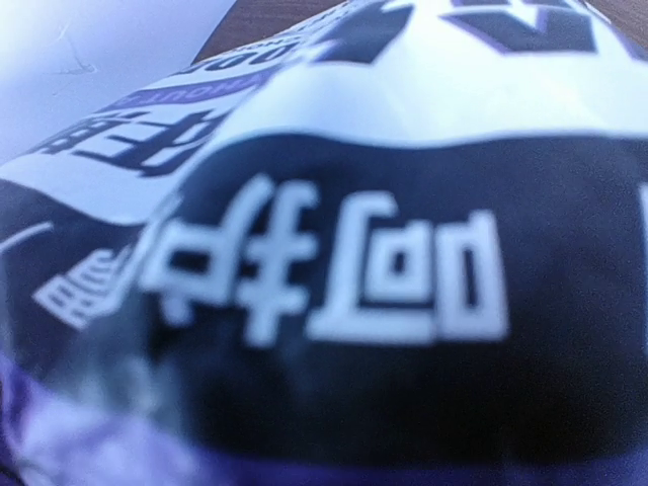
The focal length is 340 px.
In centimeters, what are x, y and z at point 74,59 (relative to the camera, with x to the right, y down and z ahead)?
(-39.0, -27.8, 37.5)

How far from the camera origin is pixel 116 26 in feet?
1.286

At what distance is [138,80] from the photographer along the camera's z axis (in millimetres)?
462

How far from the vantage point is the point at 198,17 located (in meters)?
0.468

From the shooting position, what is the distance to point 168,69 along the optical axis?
0.484m

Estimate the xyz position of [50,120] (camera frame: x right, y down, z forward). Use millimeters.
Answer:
(-444, -191, 399)

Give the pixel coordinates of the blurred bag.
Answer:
(334, 273)

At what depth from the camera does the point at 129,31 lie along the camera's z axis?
409 mm

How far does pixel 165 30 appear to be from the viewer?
0.448 meters

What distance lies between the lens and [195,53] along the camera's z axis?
500mm

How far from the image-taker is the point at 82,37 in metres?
0.364
